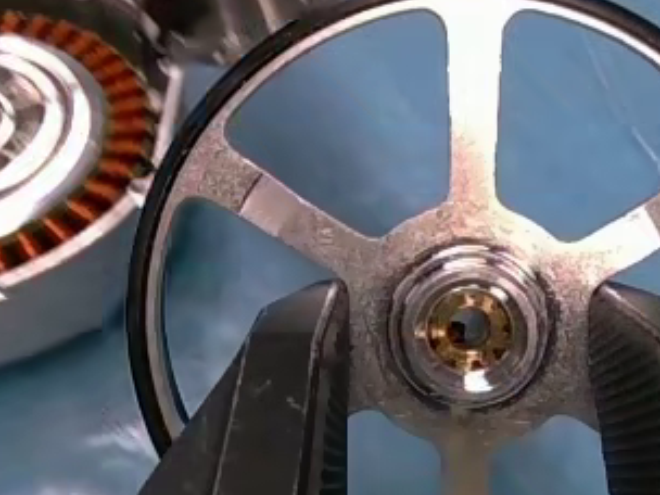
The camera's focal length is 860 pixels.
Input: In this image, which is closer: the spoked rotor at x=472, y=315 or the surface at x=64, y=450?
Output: That would be the spoked rotor at x=472, y=315.
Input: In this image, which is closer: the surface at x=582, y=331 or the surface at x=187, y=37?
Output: That would be the surface at x=582, y=331.
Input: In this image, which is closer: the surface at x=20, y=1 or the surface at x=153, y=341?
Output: That would be the surface at x=153, y=341.
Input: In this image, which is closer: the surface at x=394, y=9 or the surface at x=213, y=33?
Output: That would be the surface at x=394, y=9.
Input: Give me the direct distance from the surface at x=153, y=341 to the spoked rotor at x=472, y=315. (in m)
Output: Close to 0.04 m.
